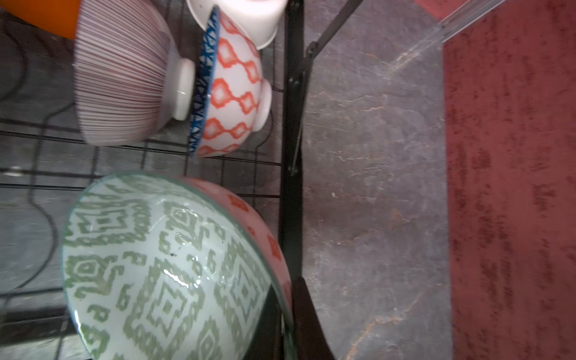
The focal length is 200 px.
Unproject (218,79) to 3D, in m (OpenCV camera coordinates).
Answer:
(-0.042, -0.058, 0.129)

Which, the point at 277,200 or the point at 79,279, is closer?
the point at 79,279

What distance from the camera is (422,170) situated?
15.17 inches

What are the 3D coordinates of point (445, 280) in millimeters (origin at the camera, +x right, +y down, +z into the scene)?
(296, 177, 370)

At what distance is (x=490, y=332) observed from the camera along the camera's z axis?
362 millimetres

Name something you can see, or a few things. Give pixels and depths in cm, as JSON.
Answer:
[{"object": "green-patterned bowl", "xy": [162, 264], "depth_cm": 13.2}]

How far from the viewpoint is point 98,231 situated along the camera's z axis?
104mm

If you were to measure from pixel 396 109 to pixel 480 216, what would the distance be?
265 mm

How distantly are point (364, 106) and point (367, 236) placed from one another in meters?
0.20

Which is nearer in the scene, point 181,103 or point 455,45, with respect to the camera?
point 181,103

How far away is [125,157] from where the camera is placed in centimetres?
19.4

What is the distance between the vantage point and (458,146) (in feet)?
1.51

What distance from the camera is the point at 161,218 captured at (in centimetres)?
12.3

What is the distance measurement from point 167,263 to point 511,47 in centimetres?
67.0

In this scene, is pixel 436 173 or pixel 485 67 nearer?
pixel 436 173

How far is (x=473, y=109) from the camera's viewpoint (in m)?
0.45

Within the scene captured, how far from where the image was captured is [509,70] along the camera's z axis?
1.320ft

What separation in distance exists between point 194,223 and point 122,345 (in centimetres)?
6.9
